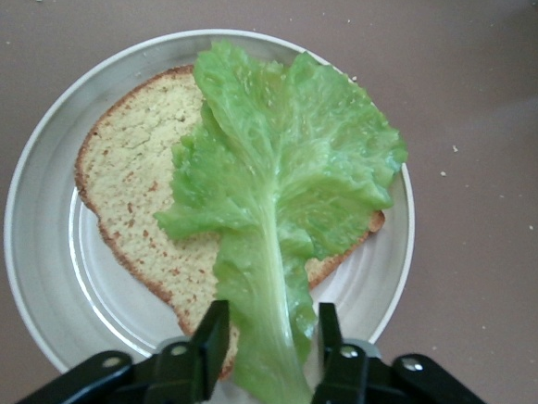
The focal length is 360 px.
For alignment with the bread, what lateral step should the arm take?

75 millimetres to the left

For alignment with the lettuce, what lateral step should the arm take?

7 millimetres to the right

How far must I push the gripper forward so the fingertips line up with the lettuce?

6 millimetres

